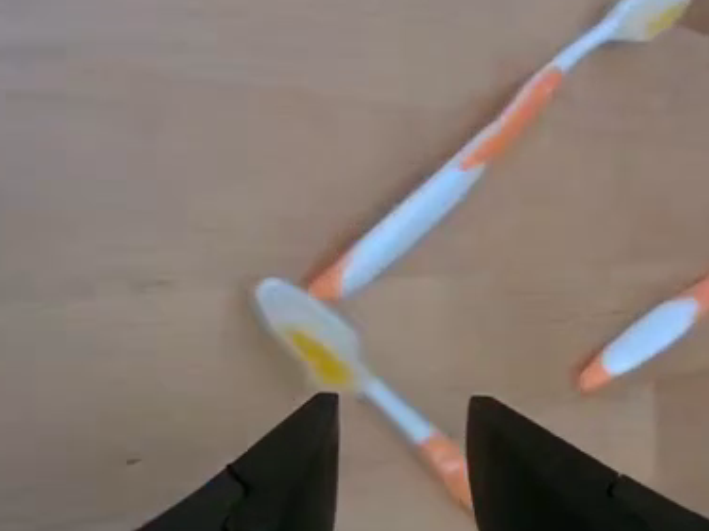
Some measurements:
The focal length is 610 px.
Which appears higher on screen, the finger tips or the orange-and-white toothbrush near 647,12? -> the orange-and-white toothbrush near 647,12
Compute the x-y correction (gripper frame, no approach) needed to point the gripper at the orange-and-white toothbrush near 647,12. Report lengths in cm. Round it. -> 10 cm right and 8 cm up
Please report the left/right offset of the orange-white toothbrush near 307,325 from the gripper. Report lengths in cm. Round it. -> 2 cm left
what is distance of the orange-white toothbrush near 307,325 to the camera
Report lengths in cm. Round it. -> 15 cm
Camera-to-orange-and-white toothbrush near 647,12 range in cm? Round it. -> 22 cm
